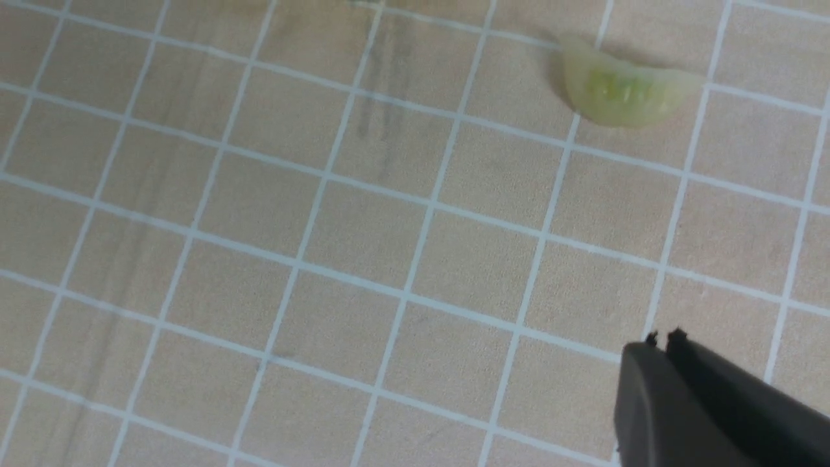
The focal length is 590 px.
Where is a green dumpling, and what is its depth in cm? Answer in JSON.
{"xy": [619, 91], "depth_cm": 22.7}
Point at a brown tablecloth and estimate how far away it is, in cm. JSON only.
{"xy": [259, 227], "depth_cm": 25.4}
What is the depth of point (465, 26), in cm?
26.1
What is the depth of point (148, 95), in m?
0.269
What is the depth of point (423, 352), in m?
0.240
